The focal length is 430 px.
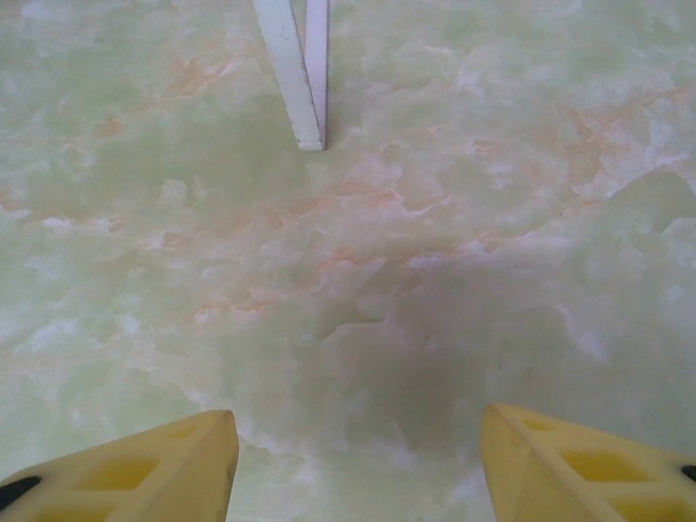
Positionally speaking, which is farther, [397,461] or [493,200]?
[493,200]

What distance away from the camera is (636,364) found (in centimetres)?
16.8

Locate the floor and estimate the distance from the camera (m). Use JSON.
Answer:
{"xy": [436, 219], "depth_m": 0.194}

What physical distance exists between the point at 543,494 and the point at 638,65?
0.768 feet

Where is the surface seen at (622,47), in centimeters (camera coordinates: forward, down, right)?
(21.9, -11.2, 14.2)

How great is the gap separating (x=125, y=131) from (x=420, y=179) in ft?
0.509

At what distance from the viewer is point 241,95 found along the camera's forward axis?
223 millimetres

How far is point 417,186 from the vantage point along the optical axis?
20.0cm

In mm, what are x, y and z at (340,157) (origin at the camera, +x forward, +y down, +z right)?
(207, -51, -5)

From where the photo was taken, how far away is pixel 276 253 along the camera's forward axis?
0.632 feet

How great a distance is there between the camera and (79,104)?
0.228 meters

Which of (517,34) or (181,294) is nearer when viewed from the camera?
(181,294)

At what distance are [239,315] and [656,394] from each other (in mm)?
172

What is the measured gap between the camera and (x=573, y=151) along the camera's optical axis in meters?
0.201

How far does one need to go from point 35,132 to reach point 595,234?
28.5 cm

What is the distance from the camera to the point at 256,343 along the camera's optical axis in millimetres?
180

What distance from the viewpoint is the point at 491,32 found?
0.227m

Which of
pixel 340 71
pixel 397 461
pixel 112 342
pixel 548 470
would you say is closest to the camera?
pixel 548 470
